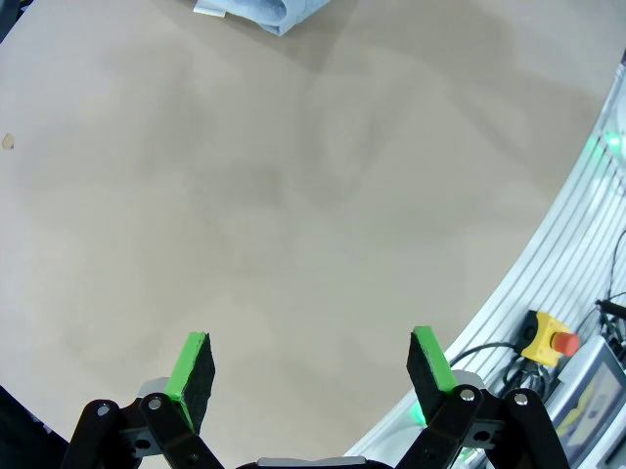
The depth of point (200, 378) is 0.12 meters.
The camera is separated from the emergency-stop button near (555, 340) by 0.47 meters.
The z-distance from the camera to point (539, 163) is 0.34 meters.
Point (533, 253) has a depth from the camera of 0.52 meters.
